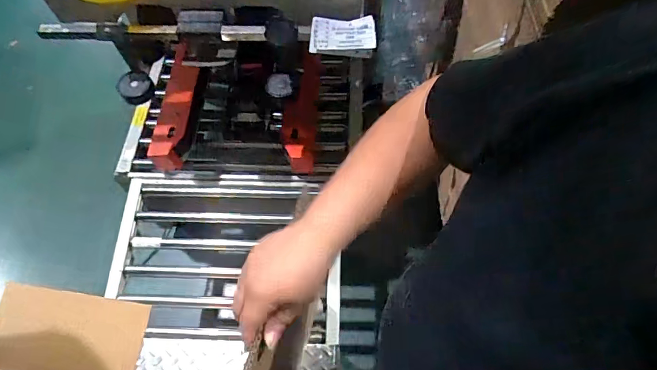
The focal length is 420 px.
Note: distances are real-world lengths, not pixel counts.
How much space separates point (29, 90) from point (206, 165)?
1.345m

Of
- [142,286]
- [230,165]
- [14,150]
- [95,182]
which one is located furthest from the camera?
[95,182]

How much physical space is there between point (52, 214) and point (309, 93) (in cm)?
177.6

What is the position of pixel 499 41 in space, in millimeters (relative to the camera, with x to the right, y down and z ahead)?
(334, -280, 828)

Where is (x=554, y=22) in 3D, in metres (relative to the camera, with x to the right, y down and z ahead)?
(0.329, -0.237, 0.617)

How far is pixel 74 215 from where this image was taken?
7.668ft

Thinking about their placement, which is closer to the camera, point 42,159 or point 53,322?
point 53,322

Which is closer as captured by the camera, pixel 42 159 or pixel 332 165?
pixel 332 165

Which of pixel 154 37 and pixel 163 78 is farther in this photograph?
pixel 163 78

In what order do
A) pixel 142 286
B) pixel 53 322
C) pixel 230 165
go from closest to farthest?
pixel 53 322 < pixel 142 286 < pixel 230 165

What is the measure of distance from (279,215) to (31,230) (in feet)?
5.912

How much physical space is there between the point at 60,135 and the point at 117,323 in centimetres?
174.3

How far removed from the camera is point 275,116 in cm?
128.2

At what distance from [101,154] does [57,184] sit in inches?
10.49

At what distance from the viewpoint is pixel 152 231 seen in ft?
3.805

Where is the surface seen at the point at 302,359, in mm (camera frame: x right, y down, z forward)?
(-59, 395, 957)

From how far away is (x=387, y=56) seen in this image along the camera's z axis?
157.8 cm

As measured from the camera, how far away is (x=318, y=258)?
43.4cm

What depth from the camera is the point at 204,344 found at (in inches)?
39.26

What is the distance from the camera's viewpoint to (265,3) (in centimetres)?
87.6

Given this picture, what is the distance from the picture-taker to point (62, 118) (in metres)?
2.054

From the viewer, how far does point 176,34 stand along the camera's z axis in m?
0.868

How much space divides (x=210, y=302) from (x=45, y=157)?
5.164 ft
